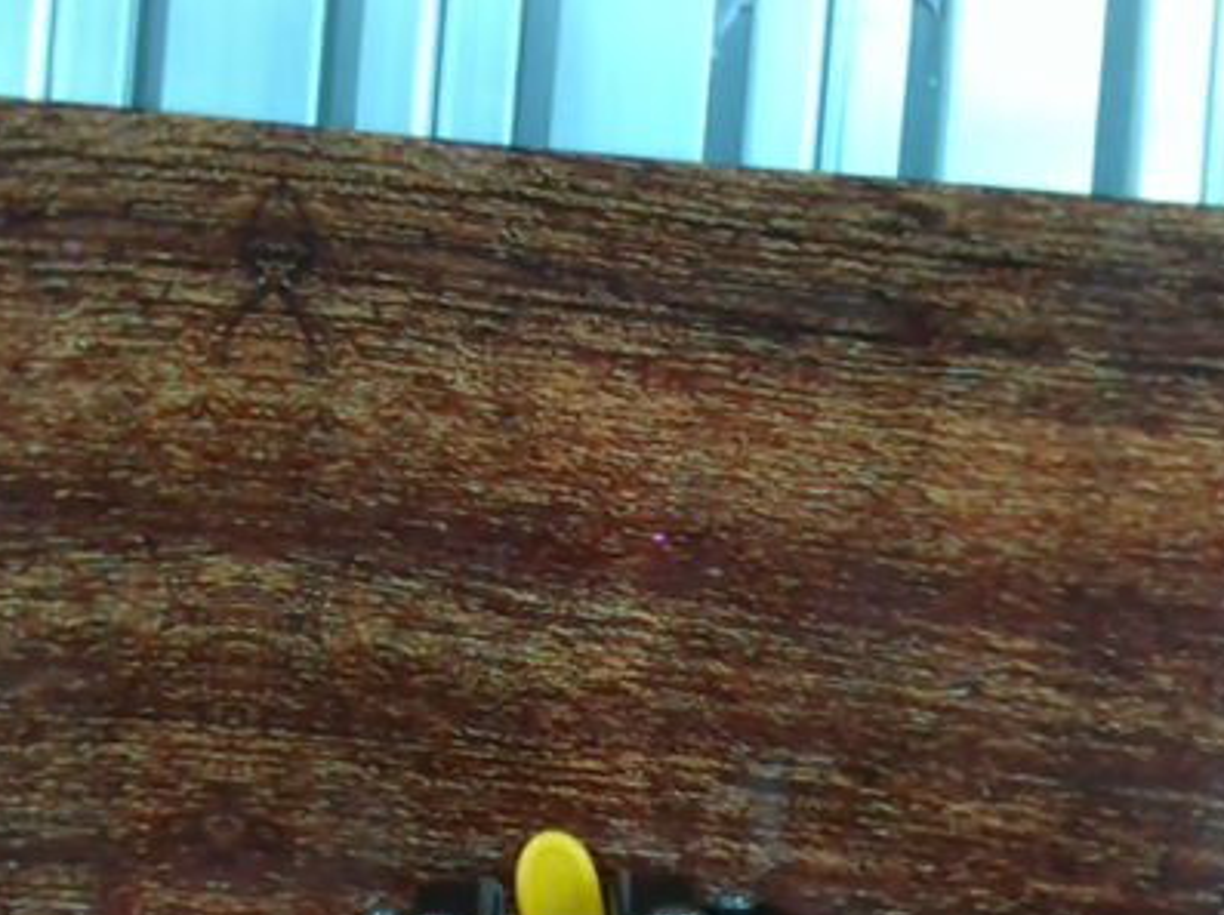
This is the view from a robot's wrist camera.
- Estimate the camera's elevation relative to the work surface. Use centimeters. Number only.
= 27.9
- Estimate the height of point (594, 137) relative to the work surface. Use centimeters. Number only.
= 0.0
